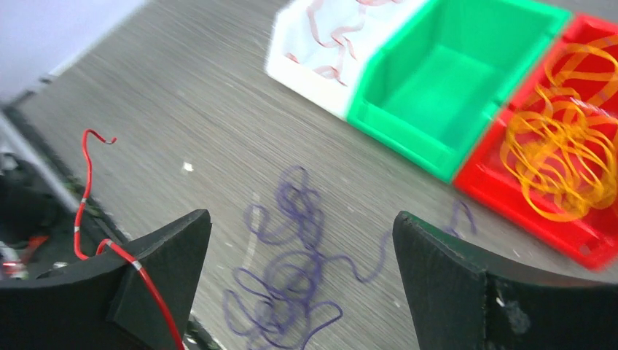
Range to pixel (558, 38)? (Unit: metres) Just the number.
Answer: 0.269
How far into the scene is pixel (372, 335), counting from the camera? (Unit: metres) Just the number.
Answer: 0.264
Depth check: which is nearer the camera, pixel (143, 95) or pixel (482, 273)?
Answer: pixel (482, 273)
